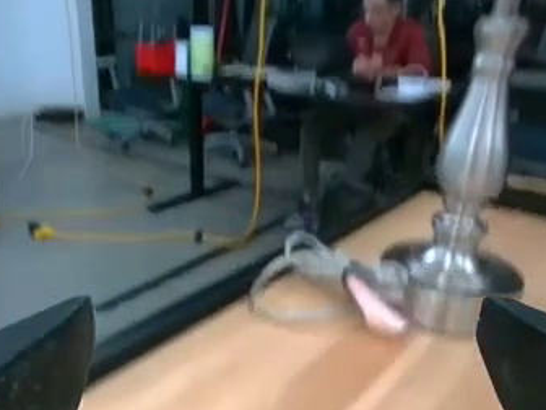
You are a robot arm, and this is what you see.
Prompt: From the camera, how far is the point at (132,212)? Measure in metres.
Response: 2.57 metres.

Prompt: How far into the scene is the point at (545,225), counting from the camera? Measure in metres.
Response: 0.68 metres.

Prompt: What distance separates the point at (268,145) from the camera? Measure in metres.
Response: 3.45 metres.

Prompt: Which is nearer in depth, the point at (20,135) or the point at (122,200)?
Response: The point at (122,200).

